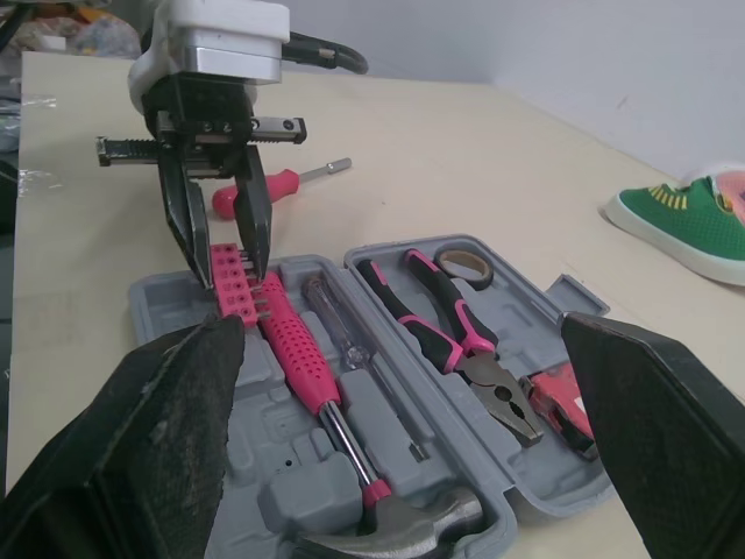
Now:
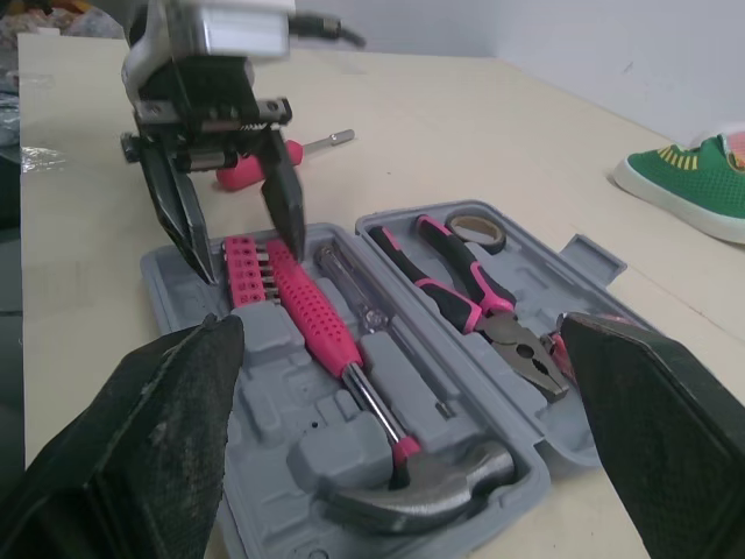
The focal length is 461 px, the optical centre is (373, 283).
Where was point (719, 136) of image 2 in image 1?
[708, 178]
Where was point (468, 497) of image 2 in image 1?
[434, 545]
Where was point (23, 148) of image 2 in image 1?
[21, 170]
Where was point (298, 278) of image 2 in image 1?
[283, 311]
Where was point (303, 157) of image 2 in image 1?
[299, 186]
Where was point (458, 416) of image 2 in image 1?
[431, 459]
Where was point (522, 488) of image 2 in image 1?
[488, 538]
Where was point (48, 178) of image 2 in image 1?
[46, 200]
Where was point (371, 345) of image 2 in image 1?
[350, 383]
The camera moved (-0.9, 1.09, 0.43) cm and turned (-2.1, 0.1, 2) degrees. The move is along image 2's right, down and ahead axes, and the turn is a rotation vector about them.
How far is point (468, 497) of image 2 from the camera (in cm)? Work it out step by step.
In image 1: (434, 545)
Lens distortion: small
With the camera's turn undone = (434, 545) rotated by (2.1, -0.1, -2) degrees = (441, 521)
Parallax in x = 441 − 468 = -27 px
Pixels from centre = 441 − 373 = 68 px
Depth = (focal length × move right − pixels from centre × move ahead) / parallax = (461 × (-0.9) − 68 × 0.43) / (-27) = (-414.9 − 29.24) / (-27) = -444.14 / (-27) = 16.4 cm
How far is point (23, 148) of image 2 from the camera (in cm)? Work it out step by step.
In image 1: (21, 170)
Lens distortion: small
With the camera's turn undone = (21, 170) rotated by (2.1, -0.1, -2) degrees = (12, 164)
Parallax in y = 164 − 148 = 16 px
Pixels from centre = 164 − 283 = -119 px
Depth = (focal length × move down − pixels from centre × move ahead) / parallax = (461 × 1.09 − (-119) × 0.43) / 16 = (502.49 − (-51.17)) / 16 = 553.66 / 16 = 34.6 cm
